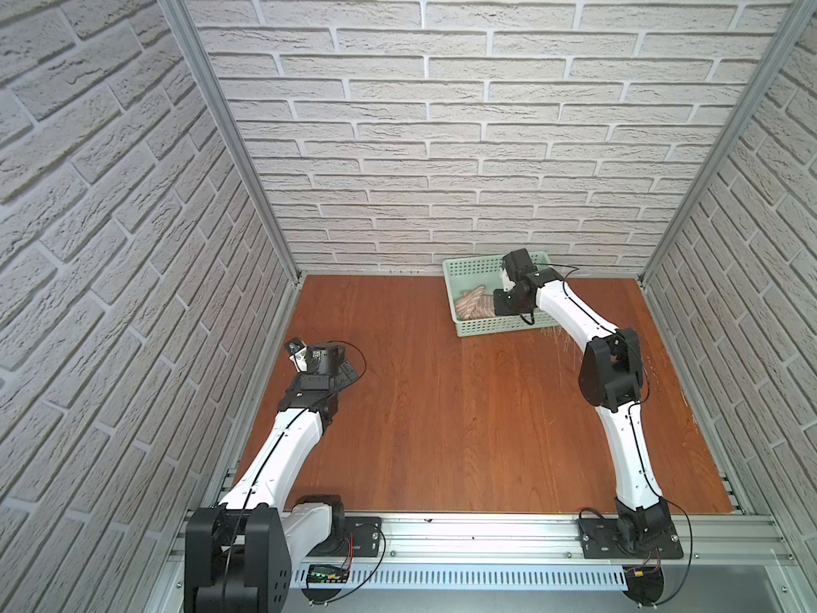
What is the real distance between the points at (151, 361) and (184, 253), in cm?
22.3
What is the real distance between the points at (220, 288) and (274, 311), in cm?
29.5
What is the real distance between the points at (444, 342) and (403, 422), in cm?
26.0
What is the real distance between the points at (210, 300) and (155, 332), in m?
0.171
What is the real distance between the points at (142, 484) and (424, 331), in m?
0.685
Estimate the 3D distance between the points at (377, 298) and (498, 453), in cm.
59.5
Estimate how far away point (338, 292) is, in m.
1.182
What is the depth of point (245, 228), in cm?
98.6
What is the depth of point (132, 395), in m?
0.635
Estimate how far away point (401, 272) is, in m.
1.271
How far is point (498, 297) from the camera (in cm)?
94.9
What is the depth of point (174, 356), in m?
0.728
